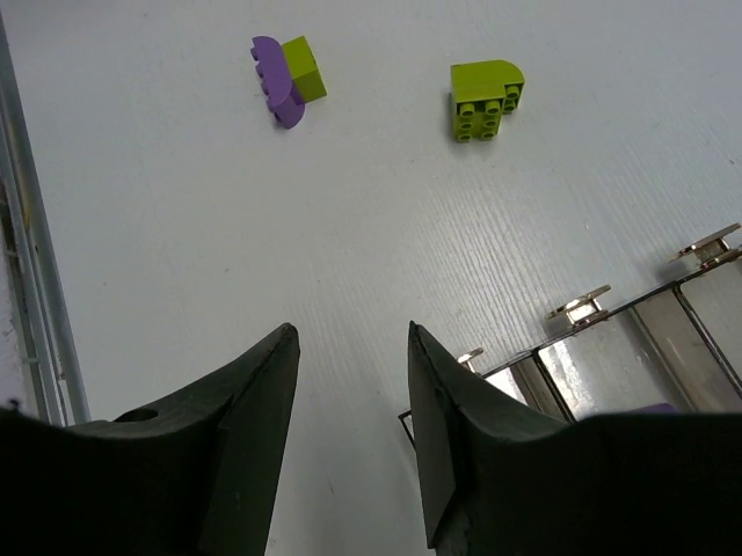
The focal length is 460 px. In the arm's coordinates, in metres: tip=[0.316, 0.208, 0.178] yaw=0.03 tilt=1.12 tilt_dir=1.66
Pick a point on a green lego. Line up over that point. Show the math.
Green lego: at (488, 87)
Going straight down, the gripper lands at: (394, 364)
Gap right in the image ≈ 0.066 m
Gap up in the image ≈ 0.172 m
Image right, in the arm's axes = (cos(yaw), sin(yaw)) = (cos(0.03), sin(0.03)) = (1.000, 0.030)
Image up, in the arm's axes = (-sin(yaw), cos(yaw)) = (-0.030, 1.000)
Move = gap right × image right + gap up × image up = 0.066 × (1.000, 0.030) + 0.172 × (-0.030, 1.000) = (0.061, 0.174) m
Target = tip + move = (0.316, 0.208) + (0.061, 0.174) = (0.377, 0.382) m
Length of the move = √(0.061² + 0.174²) = 0.184 m
Already lined up (within 0.02 m)? 0.184 ≥ 0.02, so no
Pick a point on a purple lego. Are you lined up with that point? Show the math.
Purple lego: at (284, 99)
Going straight down, the gripper lands at: (394, 364)
Gap right in the image ≈ -0.074 m
Gap up in the image ≈ 0.186 m
Image right, in the arm's axes = (cos(yaw), sin(yaw)) = (cos(0.03), sin(0.03)) = (1.000, 0.030)
Image up, in the arm's axes = (-sin(yaw), cos(yaw)) = (-0.030, 1.000)
Move = gap right × image right + gap up × image up = -0.074 × (1.000, 0.030) + 0.186 × (-0.030, 1.000) = (-0.080, 0.184) m
Target = tip + move = (0.316, 0.208) + (-0.080, 0.184) = (0.236, 0.392) m
Length of the move = √((-0.080)² + 0.184²) = 0.201 m
Lined up (within 0.02 m)? 0.201 ≥ 0.02, so no
